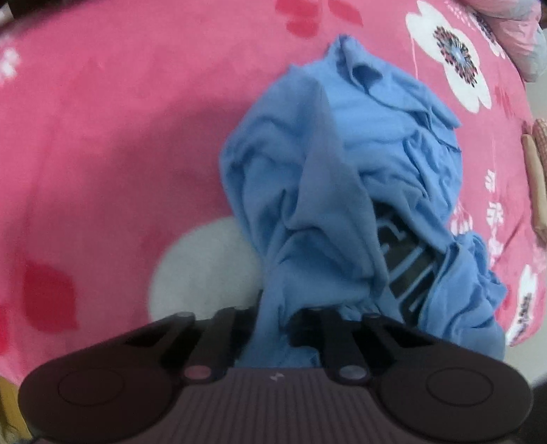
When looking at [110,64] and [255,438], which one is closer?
[255,438]

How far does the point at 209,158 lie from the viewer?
157 mm

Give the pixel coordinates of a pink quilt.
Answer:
(513, 30)

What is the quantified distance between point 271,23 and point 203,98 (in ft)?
0.338

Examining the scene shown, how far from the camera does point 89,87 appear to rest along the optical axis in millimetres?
128

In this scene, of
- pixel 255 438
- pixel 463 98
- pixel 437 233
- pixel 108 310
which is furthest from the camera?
pixel 463 98

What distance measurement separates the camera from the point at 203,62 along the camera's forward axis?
15.7 centimetres

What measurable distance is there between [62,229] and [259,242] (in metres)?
0.124

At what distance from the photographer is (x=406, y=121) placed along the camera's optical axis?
0.209 meters

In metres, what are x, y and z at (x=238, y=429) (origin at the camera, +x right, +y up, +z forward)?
(-0.007, -0.042, 0.040)

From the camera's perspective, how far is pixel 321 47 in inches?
7.61

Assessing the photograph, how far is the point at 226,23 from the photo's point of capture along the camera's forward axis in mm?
165

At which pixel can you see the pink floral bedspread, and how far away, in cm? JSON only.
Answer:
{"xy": [115, 135], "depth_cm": 13.6}

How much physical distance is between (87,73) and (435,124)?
31.9 cm

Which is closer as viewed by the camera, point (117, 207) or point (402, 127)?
point (117, 207)

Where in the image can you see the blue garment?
(344, 170)

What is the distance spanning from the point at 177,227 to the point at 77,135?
0.094 meters

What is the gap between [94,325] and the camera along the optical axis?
0.124m

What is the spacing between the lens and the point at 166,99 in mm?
148

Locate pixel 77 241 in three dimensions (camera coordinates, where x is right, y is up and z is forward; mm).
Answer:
(-118, -11, 125)
